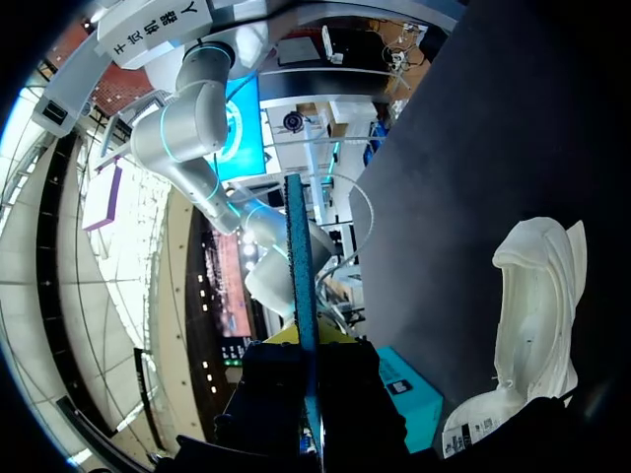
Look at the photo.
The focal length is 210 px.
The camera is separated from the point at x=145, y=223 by 4.23 m.
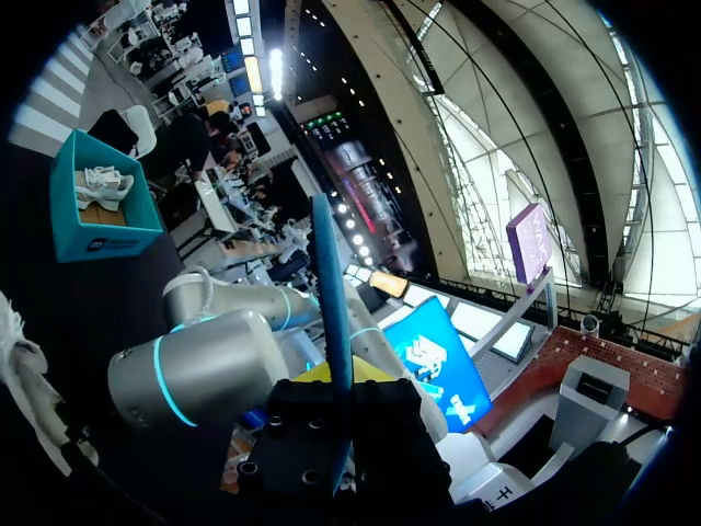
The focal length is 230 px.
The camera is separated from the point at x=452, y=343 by 1.34 m.
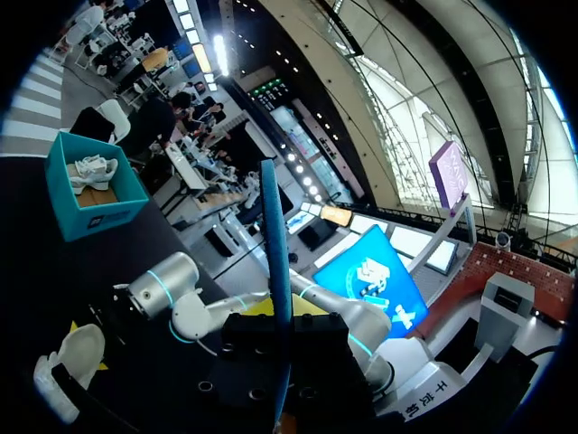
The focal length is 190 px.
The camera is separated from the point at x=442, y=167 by 1.44 m.
